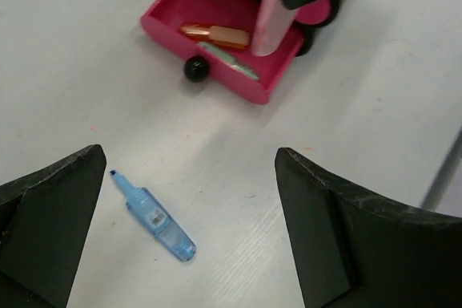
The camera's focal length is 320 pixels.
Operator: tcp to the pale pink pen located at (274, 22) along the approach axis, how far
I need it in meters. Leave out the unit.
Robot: 0.104
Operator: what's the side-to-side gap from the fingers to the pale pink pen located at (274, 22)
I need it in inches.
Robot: right 2.2
